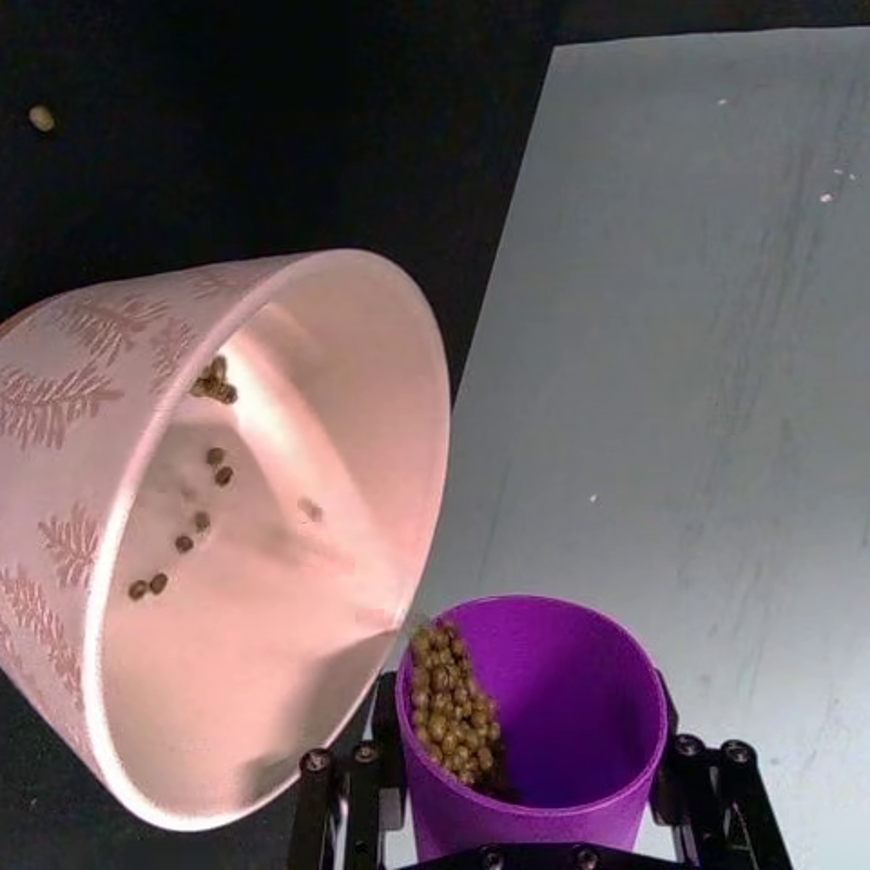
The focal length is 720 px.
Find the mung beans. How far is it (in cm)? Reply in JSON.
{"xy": [452, 696], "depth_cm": 15.5}
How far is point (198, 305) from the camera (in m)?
0.129
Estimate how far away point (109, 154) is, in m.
0.178
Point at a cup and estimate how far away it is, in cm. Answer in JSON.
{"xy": [568, 716], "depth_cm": 15.9}
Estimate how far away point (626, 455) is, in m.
0.684
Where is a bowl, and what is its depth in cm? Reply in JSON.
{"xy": [17, 437], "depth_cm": 12.9}
